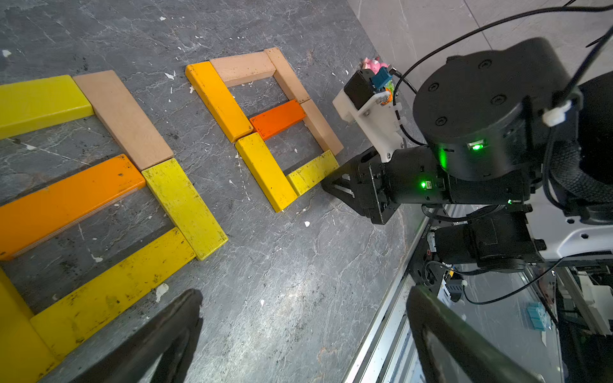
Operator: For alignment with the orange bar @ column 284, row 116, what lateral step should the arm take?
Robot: That's 3 cm to the left.
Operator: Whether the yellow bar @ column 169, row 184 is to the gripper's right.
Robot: No.
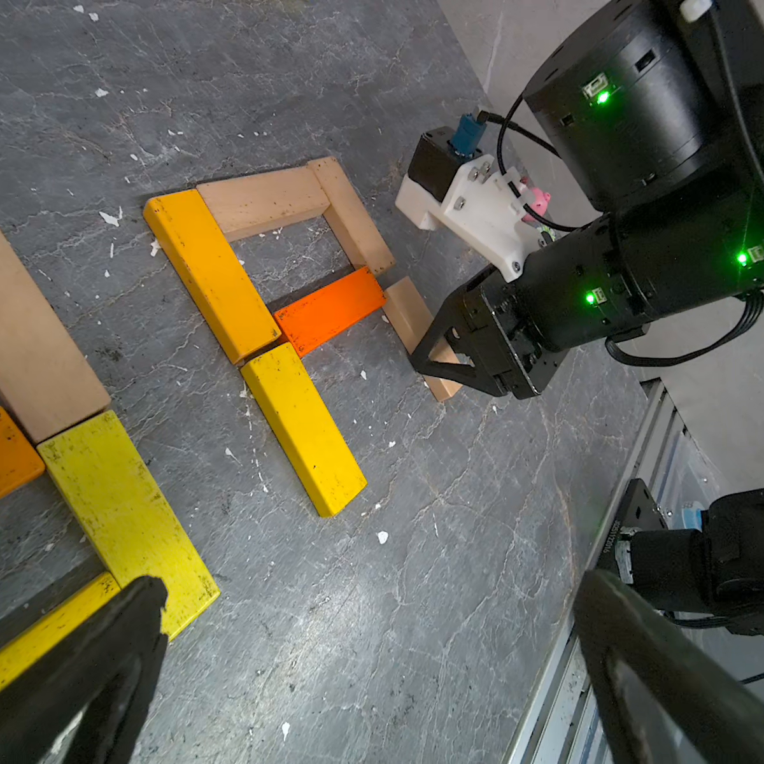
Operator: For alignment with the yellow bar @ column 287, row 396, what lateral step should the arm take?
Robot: That's 5 cm to the left.
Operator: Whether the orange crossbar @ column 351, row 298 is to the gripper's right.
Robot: No.
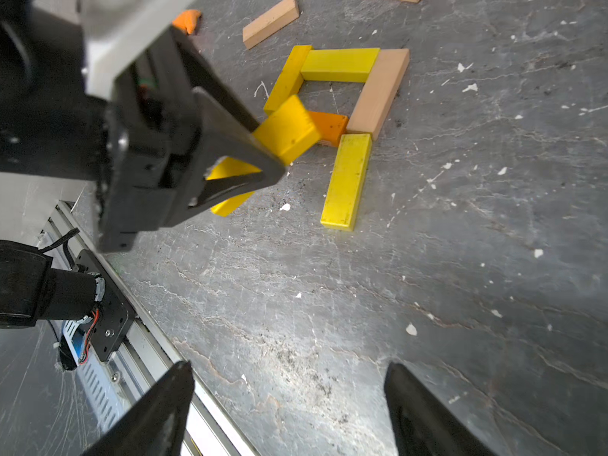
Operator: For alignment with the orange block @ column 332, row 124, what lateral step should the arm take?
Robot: That's 4 cm to the right.
